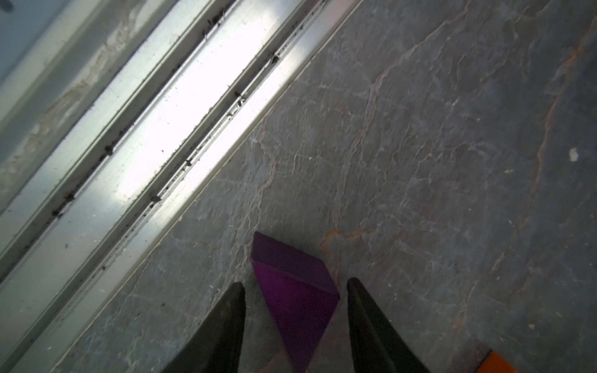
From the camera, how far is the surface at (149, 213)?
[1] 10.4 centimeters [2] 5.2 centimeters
1
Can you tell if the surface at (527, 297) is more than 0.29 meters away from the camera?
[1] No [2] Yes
1
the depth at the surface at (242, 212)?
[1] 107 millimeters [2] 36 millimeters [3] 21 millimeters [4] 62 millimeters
1
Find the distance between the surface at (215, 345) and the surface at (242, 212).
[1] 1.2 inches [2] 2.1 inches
2
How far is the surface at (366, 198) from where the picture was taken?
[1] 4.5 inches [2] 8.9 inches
1
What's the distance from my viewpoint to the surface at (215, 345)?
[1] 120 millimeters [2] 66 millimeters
2
